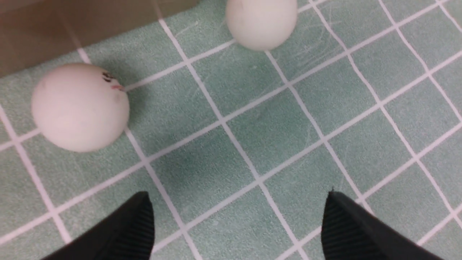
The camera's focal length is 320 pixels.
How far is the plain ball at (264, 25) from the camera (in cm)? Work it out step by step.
Actual span ≈ 3.8 cm
Endpoints: (227, 25), (295, 25)
Span in pixels = 295 - 227 = 68 px
Distance from the camera = focal length × actual span / span in pixels = 320 × 3.8 / 68 = 17.9 cm
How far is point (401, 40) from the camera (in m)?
0.226
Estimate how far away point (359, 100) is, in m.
0.205
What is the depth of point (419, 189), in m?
0.197
